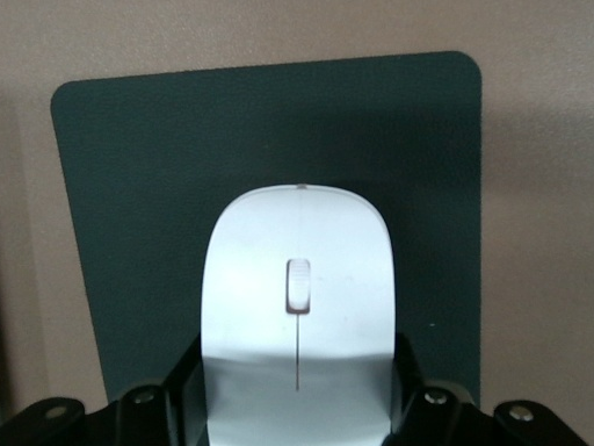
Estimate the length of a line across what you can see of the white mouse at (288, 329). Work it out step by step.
Physical span ≈ 5.6 cm
Edge pixels: (201, 329), (393, 329)
Span in the image = 393 - 201 = 192 px
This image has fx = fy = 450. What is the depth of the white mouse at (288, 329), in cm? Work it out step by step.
Distance = focal length * physical span / span in the image = 450 * 5.6 / 192 = 13.1 cm
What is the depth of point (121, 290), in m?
0.18
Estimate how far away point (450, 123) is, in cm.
16.7
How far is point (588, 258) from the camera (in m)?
0.18
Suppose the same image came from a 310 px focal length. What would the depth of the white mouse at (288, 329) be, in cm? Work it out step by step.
Distance = focal length * physical span / span in the image = 310 * 5.6 / 192 = 9.0 cm
